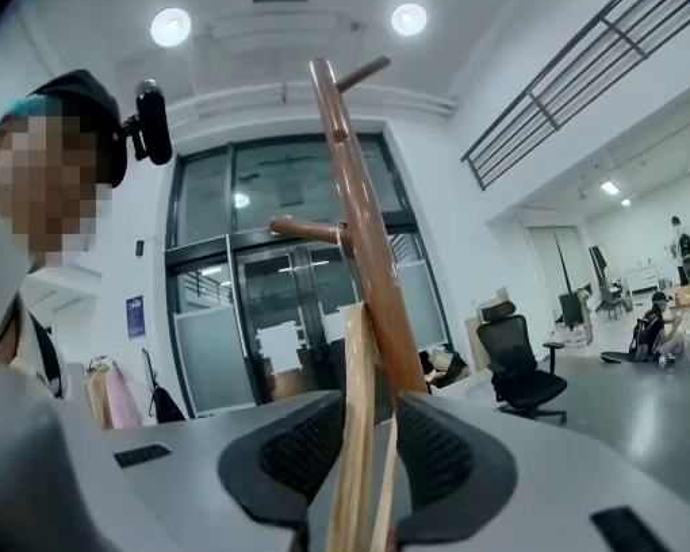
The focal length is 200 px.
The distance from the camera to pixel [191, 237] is 2.680 meters.
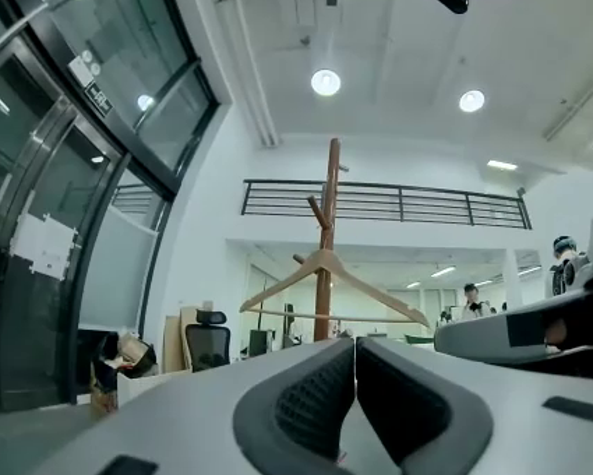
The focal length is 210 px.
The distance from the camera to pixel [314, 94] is 4.272 meters.
